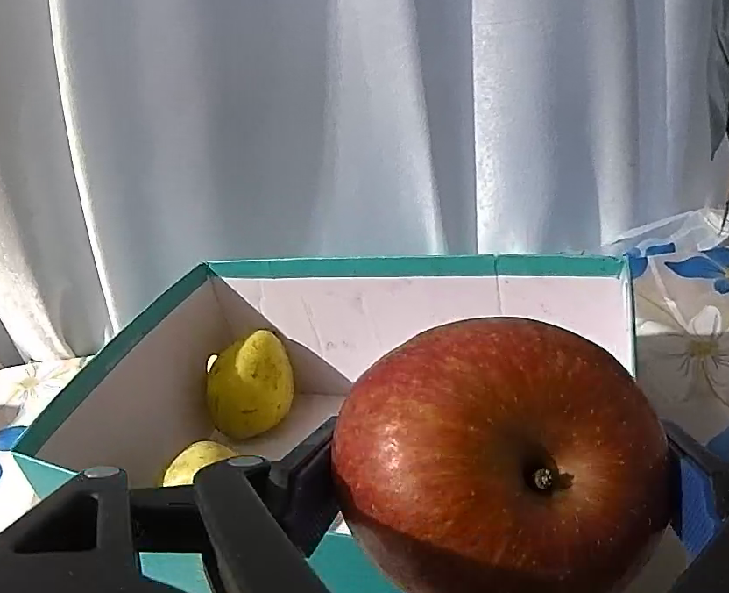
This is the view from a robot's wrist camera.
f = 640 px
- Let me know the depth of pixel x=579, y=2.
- Its depth is about 469 millimetres.
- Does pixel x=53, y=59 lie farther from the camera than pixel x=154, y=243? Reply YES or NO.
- NO
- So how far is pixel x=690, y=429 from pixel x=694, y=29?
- Roughly 349 millimetres.
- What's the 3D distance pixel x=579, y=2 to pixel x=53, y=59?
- 433 millimetres
